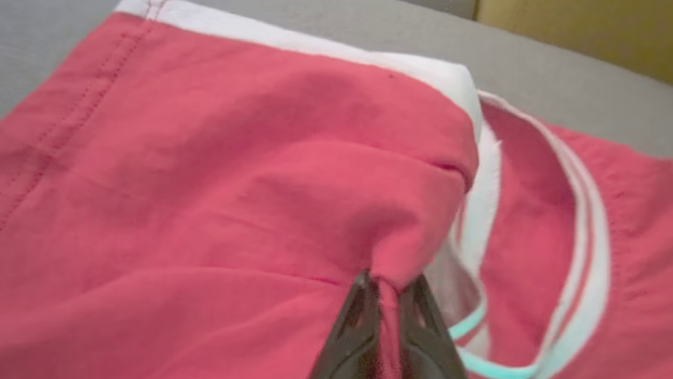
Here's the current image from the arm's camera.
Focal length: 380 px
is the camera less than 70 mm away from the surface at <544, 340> no
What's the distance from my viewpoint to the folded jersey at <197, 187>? 129 mm
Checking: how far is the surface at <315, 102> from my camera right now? 126 mm
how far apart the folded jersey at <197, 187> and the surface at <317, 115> 44 mm
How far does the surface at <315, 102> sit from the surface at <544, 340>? 111 mm
